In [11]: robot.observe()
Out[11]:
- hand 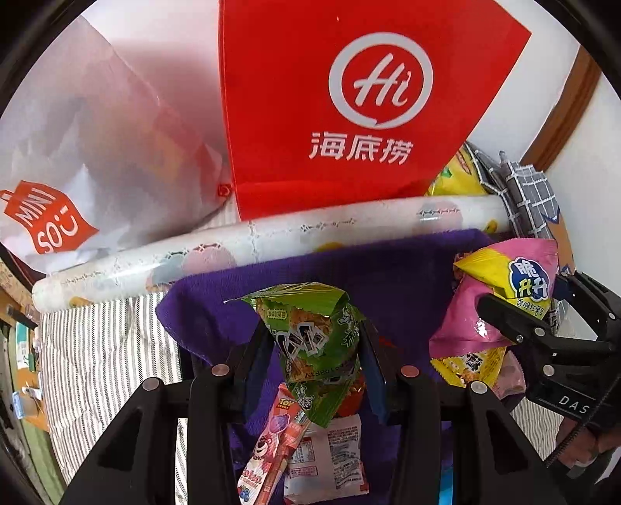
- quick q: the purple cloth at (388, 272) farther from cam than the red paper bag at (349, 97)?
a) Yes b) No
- a
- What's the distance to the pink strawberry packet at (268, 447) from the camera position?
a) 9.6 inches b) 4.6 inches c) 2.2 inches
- b
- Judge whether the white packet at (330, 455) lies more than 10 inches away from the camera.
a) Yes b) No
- b
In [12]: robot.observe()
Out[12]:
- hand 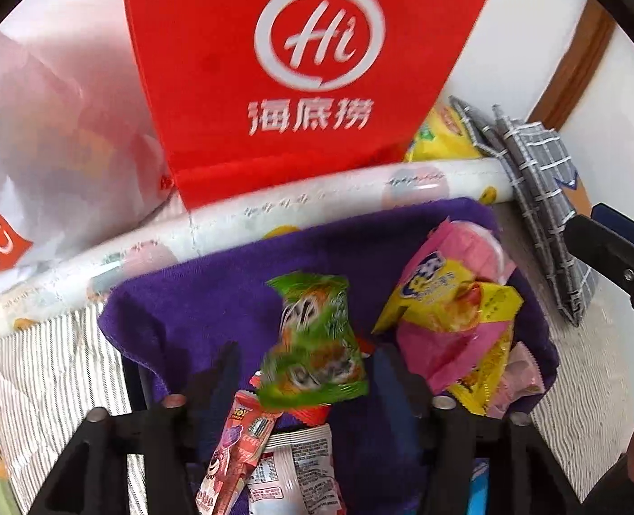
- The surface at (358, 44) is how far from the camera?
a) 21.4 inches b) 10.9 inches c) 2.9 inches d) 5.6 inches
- d
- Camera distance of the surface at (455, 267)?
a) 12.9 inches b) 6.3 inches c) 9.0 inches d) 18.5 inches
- b
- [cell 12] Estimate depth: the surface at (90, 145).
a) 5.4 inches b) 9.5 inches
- a
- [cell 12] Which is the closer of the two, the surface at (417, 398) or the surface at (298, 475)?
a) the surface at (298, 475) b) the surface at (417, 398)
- b
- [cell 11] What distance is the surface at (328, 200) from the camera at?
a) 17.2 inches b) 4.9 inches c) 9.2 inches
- c
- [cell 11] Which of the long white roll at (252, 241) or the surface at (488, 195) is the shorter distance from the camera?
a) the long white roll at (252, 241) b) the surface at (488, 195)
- a
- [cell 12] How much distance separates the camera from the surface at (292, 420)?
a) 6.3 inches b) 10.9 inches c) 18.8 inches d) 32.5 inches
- a
